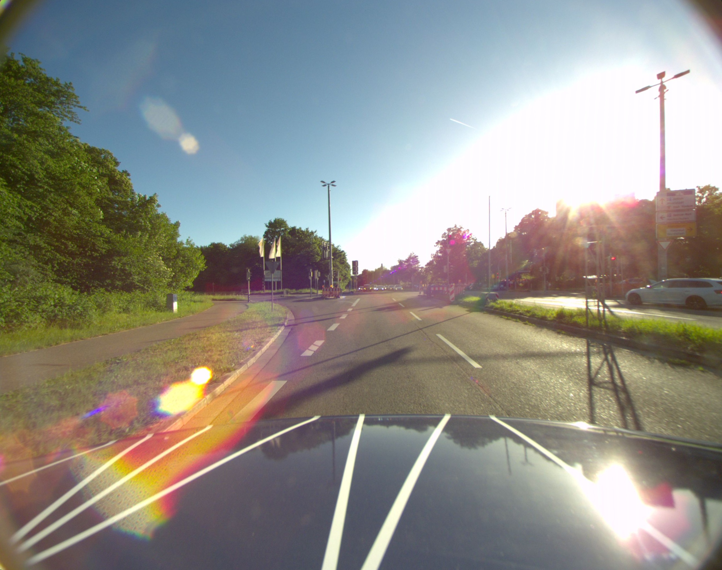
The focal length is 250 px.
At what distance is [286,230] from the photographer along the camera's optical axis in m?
69.3

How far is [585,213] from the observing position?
676 cm

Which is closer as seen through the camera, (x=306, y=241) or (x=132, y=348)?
(x=132, y=348)

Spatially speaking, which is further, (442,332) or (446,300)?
(446,300)

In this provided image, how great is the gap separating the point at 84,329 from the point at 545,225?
66041 millimetres

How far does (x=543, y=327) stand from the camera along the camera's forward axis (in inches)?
315

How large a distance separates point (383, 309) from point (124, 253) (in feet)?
55.6

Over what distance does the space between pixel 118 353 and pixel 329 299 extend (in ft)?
65.3

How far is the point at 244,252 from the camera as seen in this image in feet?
238

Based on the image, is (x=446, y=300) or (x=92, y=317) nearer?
(x=92, y=317)

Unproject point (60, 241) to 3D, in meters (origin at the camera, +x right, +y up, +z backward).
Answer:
(-17.04, 2.59, -14.32)

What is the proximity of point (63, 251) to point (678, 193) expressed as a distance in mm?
36909

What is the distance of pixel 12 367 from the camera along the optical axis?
5.26 metres

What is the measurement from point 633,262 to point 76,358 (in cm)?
6739

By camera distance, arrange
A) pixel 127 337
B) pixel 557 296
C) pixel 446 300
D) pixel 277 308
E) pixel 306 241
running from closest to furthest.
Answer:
pixel 127 337
pixel 277 308
pixel 446 300
pixel 557 296
pixel 306 241

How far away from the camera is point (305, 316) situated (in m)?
14.2

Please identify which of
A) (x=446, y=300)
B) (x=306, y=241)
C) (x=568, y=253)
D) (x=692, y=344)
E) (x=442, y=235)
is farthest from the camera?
(x=442, y=235)

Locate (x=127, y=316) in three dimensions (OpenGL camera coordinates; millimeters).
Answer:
(-10404, -1284, -11236)

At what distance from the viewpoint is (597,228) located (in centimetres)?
637

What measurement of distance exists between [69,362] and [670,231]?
1142 inches

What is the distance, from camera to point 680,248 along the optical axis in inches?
1685

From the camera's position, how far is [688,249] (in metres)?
42.4

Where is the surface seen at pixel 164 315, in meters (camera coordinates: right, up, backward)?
(-9.78, -1.35, -12.50)
